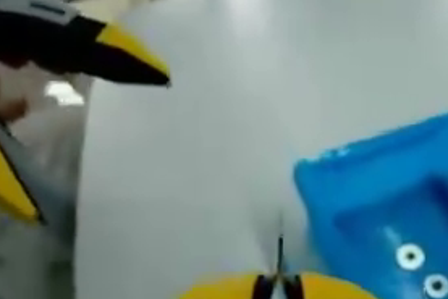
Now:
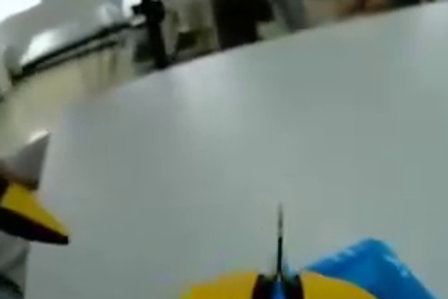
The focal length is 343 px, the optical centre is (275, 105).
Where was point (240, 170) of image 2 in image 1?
[303, 67]
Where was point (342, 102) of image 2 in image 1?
[397, 22]
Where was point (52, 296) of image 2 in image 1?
[102, 177]
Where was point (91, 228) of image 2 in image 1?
[148, 113]
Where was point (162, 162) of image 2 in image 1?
[222, 57]
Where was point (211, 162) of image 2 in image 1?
[273, 59]
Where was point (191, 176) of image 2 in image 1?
[254, 70]
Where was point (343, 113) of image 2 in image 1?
[399, 31]
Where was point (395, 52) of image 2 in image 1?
out of view
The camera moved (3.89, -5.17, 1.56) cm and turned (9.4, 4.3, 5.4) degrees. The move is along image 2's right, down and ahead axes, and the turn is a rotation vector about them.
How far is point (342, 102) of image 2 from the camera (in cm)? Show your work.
In image 1: (397, 22)
Lens distortion: too large to triangulate
Depth by eye ≈ 47.0 cm
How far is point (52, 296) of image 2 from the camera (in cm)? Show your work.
In image 1: (102, 177)
Lens distortion: too large to triangulate
Depth by eye ≈ 21.8 cm
